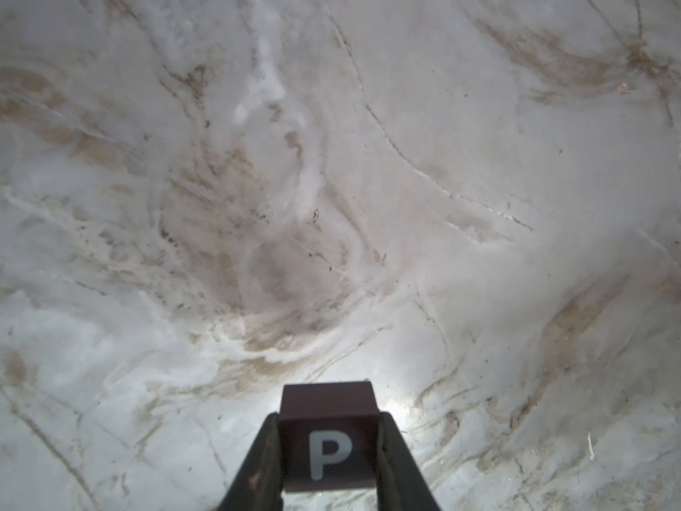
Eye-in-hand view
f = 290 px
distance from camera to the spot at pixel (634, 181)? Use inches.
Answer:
about 6.0 in
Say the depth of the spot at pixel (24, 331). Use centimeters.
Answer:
about 11.8 cm
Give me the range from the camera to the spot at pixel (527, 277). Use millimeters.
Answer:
about 150 mm
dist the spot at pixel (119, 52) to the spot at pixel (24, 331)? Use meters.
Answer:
about 0.116 m
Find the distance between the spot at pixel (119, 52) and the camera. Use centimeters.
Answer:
about 11.4 cm
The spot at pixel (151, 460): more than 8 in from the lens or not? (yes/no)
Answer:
no
